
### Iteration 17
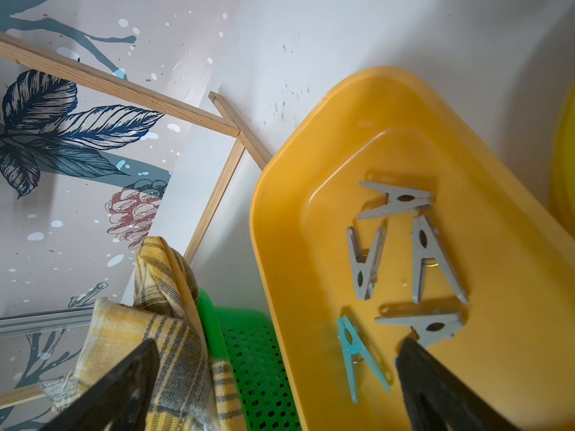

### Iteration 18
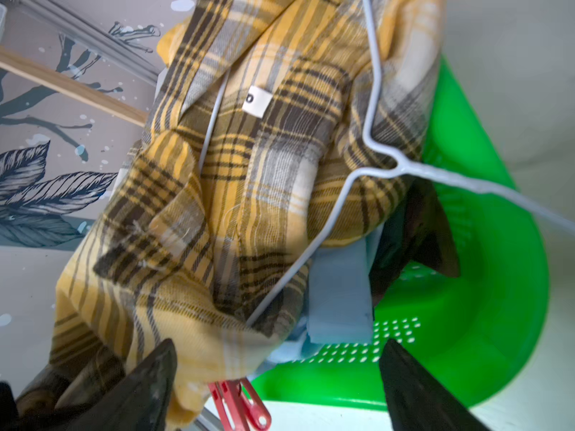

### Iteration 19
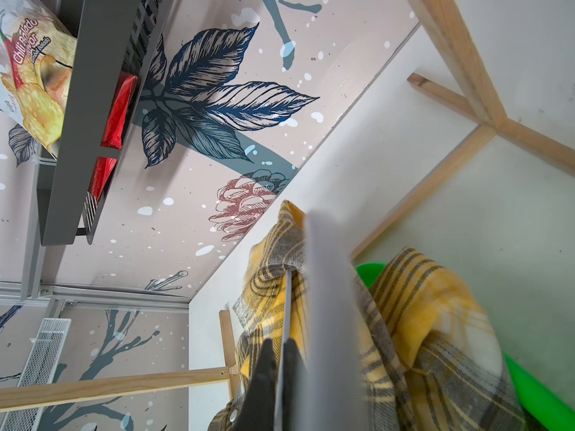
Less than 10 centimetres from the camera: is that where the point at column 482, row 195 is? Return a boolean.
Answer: False
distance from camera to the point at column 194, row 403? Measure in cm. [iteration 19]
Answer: 63.5 centimetres.
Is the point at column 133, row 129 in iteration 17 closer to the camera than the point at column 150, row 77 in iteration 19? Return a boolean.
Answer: False
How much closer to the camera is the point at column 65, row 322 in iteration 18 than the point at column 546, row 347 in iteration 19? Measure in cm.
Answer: 5.9 centimetres.
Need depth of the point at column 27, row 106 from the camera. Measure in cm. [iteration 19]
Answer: 25.6 centimetres.
